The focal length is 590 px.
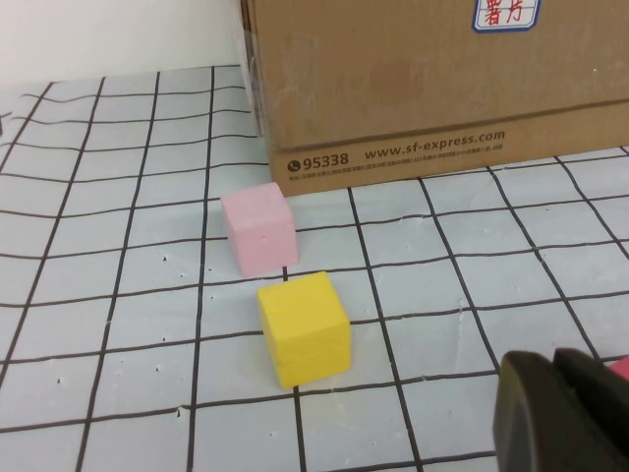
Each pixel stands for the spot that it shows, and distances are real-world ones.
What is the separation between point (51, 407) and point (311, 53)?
8.81 inches

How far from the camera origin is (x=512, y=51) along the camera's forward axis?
34.8 centimetres

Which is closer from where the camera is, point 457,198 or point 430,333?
point 430,333

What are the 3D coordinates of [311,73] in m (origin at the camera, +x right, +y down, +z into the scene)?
(0.000, -0.096, 0.335)

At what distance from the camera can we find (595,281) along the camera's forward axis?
32.4cm

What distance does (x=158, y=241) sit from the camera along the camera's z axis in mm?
371

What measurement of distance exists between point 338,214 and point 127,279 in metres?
0.135

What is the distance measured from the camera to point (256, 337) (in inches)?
12.11

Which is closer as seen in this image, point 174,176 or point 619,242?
point 619,242

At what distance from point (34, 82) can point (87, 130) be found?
4.17 inches

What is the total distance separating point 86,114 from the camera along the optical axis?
49.8 centimetres

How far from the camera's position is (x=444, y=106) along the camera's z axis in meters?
0.365

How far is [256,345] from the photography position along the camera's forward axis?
304mm

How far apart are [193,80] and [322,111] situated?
0.749ft

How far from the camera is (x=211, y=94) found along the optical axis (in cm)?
51.5

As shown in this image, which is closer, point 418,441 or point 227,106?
point 418,441

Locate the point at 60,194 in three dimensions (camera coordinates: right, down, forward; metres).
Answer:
(-0.174, -0.034, 0.414)
